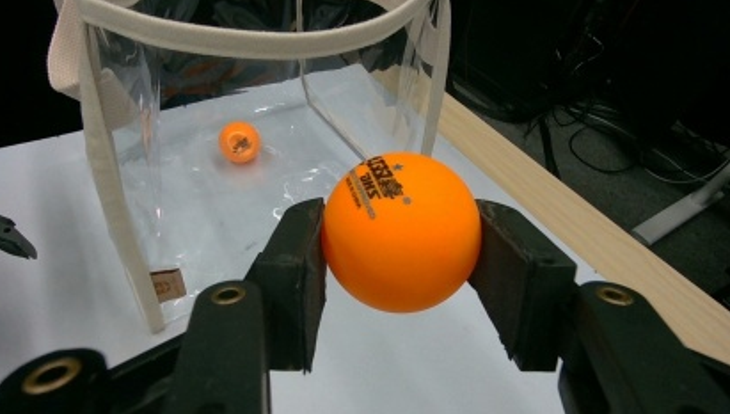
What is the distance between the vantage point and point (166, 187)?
1.209 ft

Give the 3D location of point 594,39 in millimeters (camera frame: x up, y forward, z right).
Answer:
(702, 1604, 962)

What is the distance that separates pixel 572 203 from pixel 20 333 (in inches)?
20.32

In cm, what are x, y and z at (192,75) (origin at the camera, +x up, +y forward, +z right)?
(14.1, 41.3, -18.5)

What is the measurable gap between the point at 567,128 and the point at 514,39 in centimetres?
45.2

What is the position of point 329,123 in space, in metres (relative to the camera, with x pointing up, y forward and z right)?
(0.099, 0.459, -0.042)

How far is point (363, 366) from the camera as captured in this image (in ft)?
0.906

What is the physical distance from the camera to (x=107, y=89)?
175 millimetres

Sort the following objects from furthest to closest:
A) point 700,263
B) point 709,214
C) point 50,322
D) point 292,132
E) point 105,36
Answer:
point 709,214 → point 700,263 → point 292,132 → point 50,322 → point 105,36

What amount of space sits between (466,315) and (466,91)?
156.7cm

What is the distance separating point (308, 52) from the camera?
0.155m

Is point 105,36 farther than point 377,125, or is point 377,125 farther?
point 377,125

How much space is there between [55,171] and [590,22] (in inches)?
70.94

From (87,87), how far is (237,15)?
0.251 m

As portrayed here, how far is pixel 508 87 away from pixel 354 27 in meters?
1.603

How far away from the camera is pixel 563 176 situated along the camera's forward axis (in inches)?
55.93

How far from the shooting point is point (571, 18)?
1384mm

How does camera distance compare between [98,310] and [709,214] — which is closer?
[98,310]

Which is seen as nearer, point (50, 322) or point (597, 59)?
point (50, 322)

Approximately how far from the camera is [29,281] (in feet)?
0.963

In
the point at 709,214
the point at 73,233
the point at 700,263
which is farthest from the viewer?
the point at 709,214

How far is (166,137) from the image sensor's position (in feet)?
1.360

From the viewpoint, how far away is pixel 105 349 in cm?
26.7
